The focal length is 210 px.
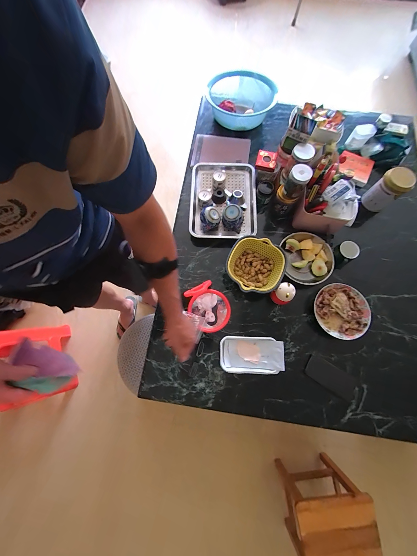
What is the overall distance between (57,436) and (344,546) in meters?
1.73

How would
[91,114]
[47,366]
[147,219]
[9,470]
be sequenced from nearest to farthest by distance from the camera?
1. [91,114]
2. [147,219]
3. [47,366]
4. [9,470]

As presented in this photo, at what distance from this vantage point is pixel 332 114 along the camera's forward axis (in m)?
0.94

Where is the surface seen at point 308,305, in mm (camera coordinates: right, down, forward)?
(372, 103, 767)

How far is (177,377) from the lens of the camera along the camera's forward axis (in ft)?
2.28

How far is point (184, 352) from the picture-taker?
0.52m

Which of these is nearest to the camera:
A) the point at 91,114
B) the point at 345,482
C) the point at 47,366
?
the point at 91,114

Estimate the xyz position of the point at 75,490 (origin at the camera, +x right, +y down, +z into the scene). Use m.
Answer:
(-0.893, 1.428, 1.393)

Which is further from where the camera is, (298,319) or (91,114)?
(298,319)

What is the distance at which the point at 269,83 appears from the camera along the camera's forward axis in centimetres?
92.6

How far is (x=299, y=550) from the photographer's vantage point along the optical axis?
891 mm

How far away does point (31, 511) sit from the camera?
1.26m

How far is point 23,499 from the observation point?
1.27 m

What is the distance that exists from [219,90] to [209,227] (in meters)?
0.92

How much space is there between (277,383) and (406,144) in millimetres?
1122

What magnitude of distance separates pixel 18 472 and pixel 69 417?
35.1 cm

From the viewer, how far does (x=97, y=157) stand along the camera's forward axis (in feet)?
0.64

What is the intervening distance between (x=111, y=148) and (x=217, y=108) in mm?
965

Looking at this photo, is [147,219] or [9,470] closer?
[147,219]

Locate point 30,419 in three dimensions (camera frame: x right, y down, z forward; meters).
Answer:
(-1.240, 0.990, 1.443)

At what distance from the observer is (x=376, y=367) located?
708 millimetres

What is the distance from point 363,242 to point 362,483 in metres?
1.12

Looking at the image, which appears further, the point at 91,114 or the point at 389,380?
the point at 389,380
